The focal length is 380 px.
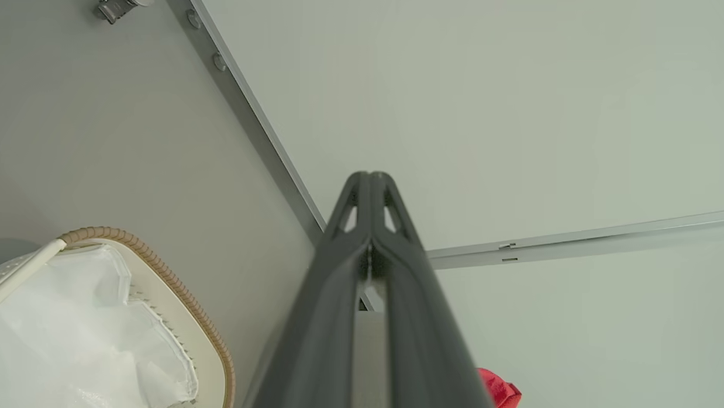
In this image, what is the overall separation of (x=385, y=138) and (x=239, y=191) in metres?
0.315

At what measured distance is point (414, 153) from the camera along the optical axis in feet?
2.445

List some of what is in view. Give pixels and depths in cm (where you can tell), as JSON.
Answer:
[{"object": "clothing", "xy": [505, 407]}, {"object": "basket", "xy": [188, 338], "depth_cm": 46.7}]

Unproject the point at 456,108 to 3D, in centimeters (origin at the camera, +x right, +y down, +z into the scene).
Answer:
(17.3, -17.3, 67.1)

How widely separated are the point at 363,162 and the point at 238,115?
0.292 m

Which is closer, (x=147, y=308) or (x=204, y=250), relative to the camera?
(x=147, y=308)

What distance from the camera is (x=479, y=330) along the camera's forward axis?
3.482 feet

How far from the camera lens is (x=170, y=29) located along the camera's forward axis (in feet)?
2.149

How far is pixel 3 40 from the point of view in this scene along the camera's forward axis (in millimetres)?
409

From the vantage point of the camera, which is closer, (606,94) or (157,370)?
(157,370)

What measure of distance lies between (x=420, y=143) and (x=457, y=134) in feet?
0.237

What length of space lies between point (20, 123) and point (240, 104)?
1.422 feet

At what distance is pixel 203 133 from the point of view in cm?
69.6

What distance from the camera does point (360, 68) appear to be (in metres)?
0.651

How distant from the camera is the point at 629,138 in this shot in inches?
25.66

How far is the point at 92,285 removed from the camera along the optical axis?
38.3 centimetres

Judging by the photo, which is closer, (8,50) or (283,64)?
(8,50)

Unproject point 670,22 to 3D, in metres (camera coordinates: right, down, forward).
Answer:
(0.454, -0.265, 0.514)
